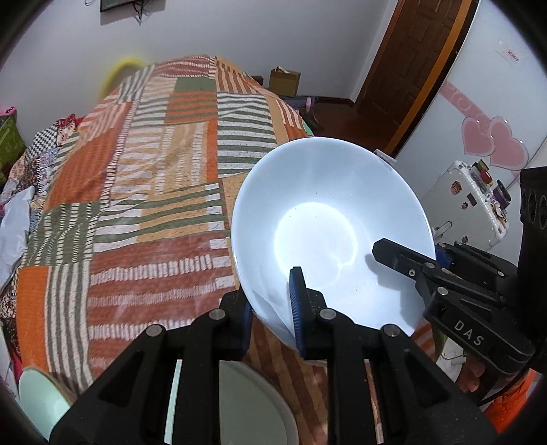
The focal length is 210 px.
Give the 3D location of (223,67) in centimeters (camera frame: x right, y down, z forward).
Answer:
(-17.1, -52.0, 56.1)

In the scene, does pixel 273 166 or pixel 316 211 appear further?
pixel 316 211

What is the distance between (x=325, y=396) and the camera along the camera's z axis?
15.2 cm

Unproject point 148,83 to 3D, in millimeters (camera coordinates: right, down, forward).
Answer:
(-333, -366, 394)

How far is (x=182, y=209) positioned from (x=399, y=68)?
2.109m

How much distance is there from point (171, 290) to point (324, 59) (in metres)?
2.017

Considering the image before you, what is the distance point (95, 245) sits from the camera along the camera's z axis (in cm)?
20.9

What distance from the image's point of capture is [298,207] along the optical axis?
0.155 meters

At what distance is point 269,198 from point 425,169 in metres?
1.262

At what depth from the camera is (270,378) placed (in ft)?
0.523

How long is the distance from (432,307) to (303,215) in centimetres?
10.9

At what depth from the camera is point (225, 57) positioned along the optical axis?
1.110 m

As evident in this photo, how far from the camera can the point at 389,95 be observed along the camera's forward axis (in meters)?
1.500

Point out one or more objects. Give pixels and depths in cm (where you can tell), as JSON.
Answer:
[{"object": "mint-green dish", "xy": [38, 397]}, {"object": "white suitcase", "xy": [468, 202]}, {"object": "patchwork bedspread", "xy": [144, 191], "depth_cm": 29.2}, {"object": "large white bowl", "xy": [328, 212], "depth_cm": 16.2}]

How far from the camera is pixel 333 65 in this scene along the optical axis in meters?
1.508

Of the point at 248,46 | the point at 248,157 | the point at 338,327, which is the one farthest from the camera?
the point at 248,46

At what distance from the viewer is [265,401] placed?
0.433 ft

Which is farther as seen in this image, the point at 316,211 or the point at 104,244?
the point at 104,244
